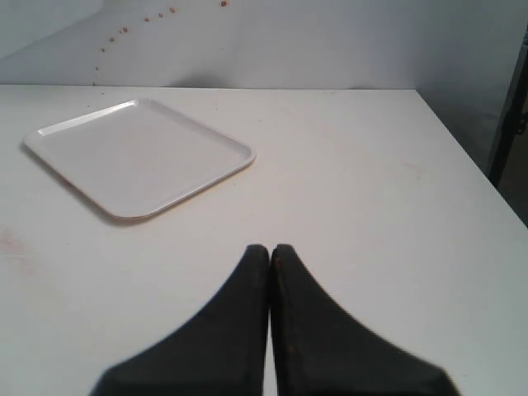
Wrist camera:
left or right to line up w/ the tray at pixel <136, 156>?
Left

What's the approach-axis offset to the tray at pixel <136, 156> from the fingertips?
~39.7cm

